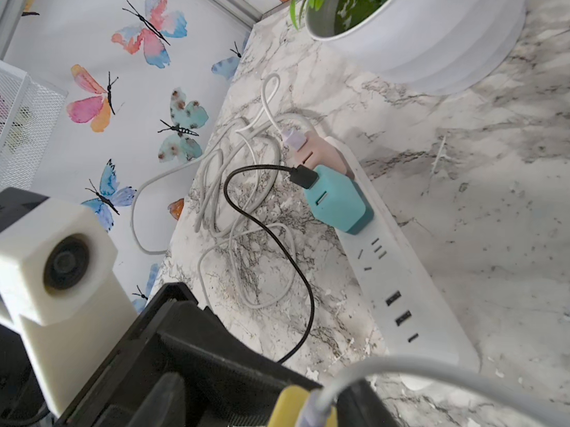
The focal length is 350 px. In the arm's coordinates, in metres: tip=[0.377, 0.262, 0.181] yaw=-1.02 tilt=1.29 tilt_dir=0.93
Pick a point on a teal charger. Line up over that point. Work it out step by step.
Teal charger: pixel (335, 206)
Spot straight below the gripper: (308, 403)
Offset right in the picture ≈ -0.045 m, ignoring height (the point only appears right of the landing spot because of the viewpoint)
Offset up in the picture ≈ 0.133 m
Picture right, in the arm's axes = (cos(yaw), sin(yaw)) = (cos(-1.02), sin(-1.02)) = (0.523, -0.852)
Picture up, in the arm's axes = (-sin(yaw), cos(yaw)) = (0.852, 0.523)
Move = offset right × picture right + offset up × picture up = -0.045 × (0.523, -0.852) + 0.133 × (0.852, 0.523) = (0.090, 0.108) m
Goal = tip + move = (0.377, 0.262) + (0.090, 0.108) = (0.467, 0.370) m
Length of the move = √(0.090² + 0.108²) = 0.141 m
Lined up to begin with (within 0.02 m)? 0.141 ≥ 0.02, so no
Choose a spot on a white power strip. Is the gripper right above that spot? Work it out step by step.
White power strip: pixel (396, 276)
Spot straight below the gripper: (308, 403)
Offset right in the picture ≈ -0.033 m, ignoring height (the point only appears right of the landing spot because of the viewpoint)
Offset up in the picture ≈ 0.088 m
Picture right, in the arm's axes = (cos(yaw), sin(yaw)) = (cos(-1.02), sin(-1.02)) = (0.523, -0.852)
Picture up, in the arm's axes = (-sin(yaw), cos(yaw)) = (0.852, 0.523)
Move = offset right × picture right + offset up × picture up = -0.033 × (0.523, -0.852) + 0.088 × (0.852, 0.523) = (0.058, 0.074) m
Goal = tip + move = (0.377, 0.262) + (0.058, 0.074) = (0.435, 0.336) m
Length of the move = √(0.058² + 0.074²) = 0.094 m
Lined up (within 0.02 m)? 0.094 ≥ 0.02, so no
